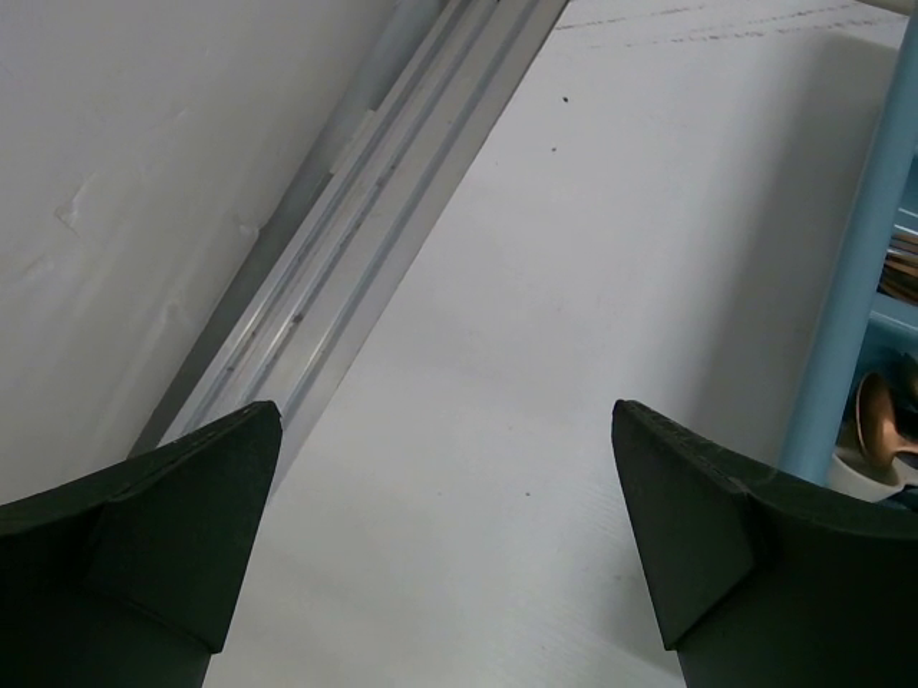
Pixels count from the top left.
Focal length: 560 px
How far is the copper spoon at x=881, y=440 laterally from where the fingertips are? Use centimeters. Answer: right: 22
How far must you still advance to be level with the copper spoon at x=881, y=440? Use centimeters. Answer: 6
